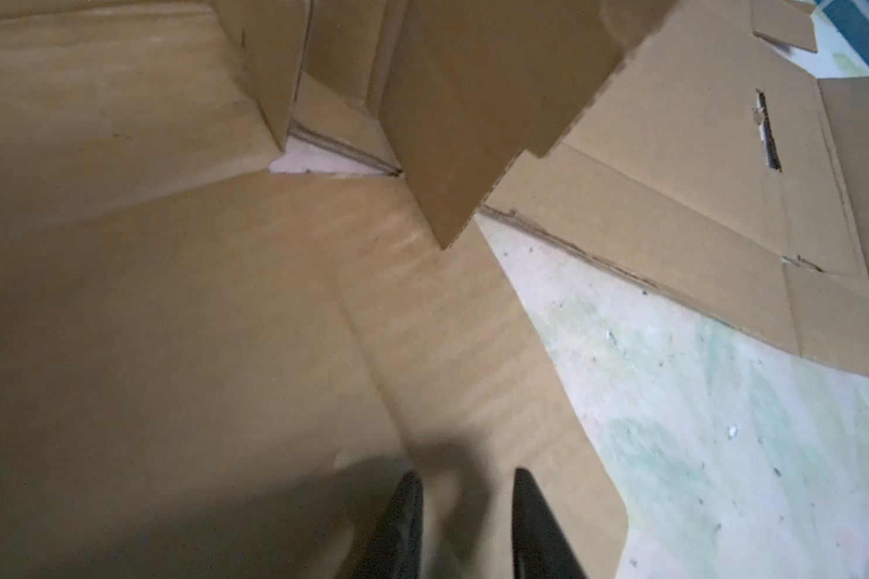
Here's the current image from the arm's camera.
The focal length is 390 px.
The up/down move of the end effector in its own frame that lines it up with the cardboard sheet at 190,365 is 2.4cm up.
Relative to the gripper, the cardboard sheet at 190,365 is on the left.
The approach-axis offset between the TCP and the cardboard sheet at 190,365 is 1.4cm.
